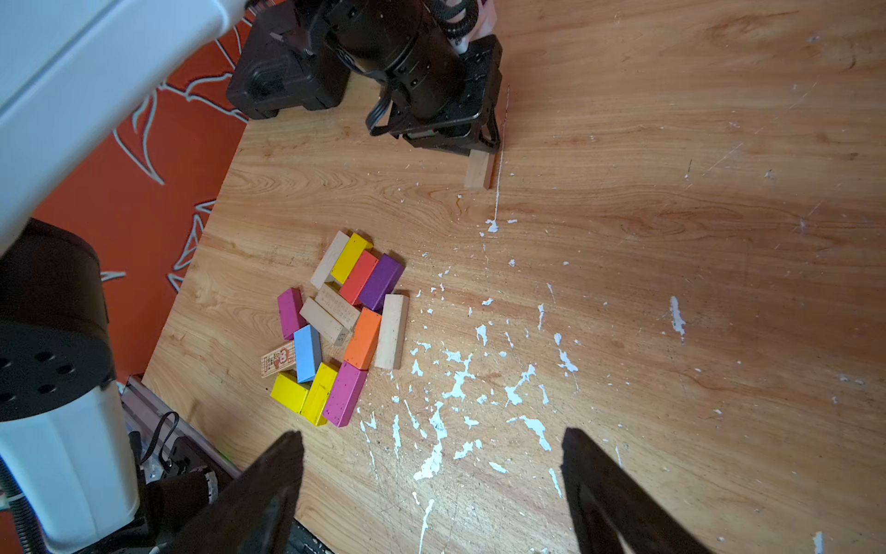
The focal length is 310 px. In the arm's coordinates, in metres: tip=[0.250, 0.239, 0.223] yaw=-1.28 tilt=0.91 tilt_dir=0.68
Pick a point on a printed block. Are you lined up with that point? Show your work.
Printed block: at (278, 359)
Going straight down, the gripper lands at: (541, 412)
Error right in the image: about -0.316 m
Error up in the image: about 0.051 m
Image right, in the arm's axes = (cos(yaw), sin(yaw)) = (cos(-1.28), sin(-1.28)) = (0.287, -0.958)
Image up, in the arm's axes = (-sin(yaw), cos(yaw)) = (0.958, 0.287)
Move = error right * image right + error up * image up = -0.316 * (0.287, -0.958) + 0.051 * (0.958, 0.287) = (-0.042, 0.317) m
Target = tip + move = (0.250, 0.239) + (-0.042, 0.317) = (0.208, 0.556) m
Length of the move = sqrt((-0.042)^2 + 0.317^2) = 0.320 m
Lined up (within 0.02 m)? 0.320 >= 0.02, so no
